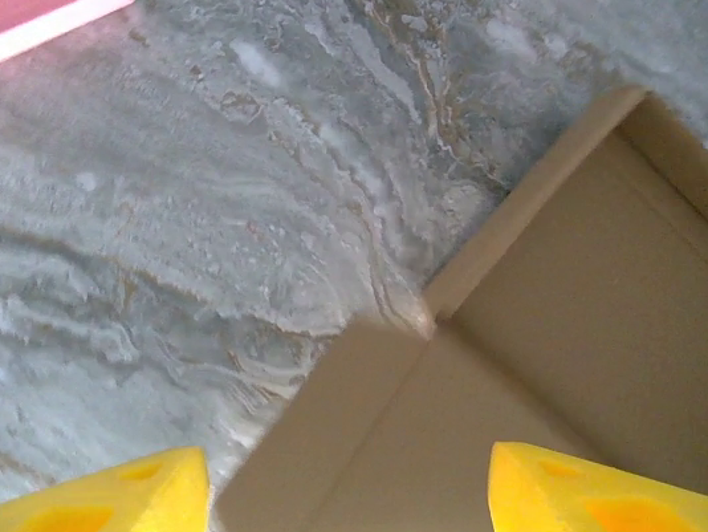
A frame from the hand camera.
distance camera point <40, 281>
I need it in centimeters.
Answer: 27.9 centimetres.
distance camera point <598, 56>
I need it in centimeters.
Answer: 33.9 centimetres.
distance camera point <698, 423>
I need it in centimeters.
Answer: 37.3 centimetres.
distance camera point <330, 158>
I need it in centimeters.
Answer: 30.8 centimetres.
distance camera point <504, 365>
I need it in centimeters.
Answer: 33.0 centimetres.
